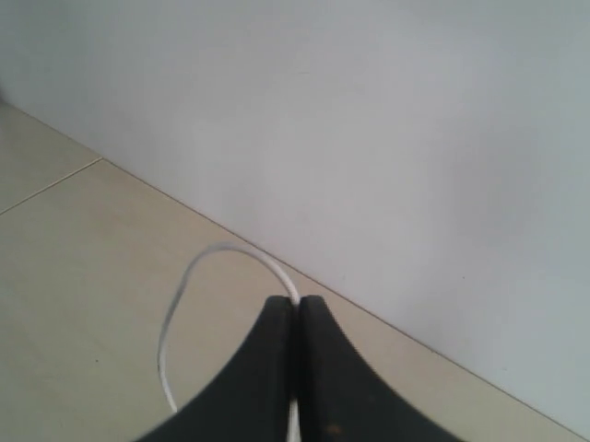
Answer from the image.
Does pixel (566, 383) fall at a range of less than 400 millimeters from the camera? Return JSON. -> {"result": false}
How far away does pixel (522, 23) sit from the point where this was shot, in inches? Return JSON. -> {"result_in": 14.9}
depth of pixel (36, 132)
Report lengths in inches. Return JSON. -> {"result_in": 42.6}
